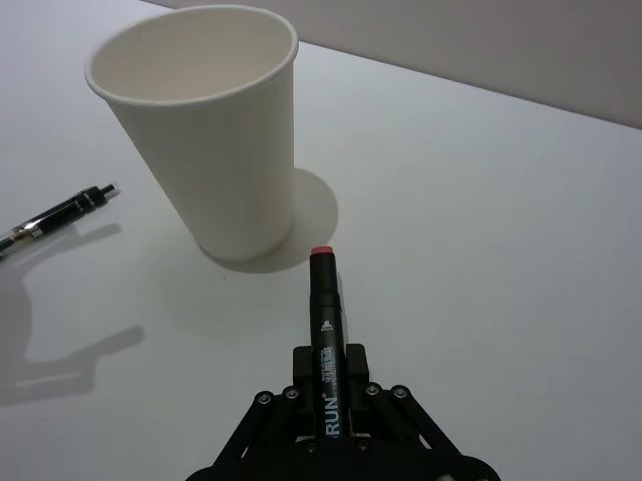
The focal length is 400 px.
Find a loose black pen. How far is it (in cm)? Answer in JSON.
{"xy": [60, 214], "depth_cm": 26.0}
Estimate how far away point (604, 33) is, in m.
0.277
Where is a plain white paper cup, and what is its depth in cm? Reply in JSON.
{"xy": [222, 150], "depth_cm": 17.7}
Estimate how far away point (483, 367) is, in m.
0.208
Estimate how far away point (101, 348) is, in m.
0.223
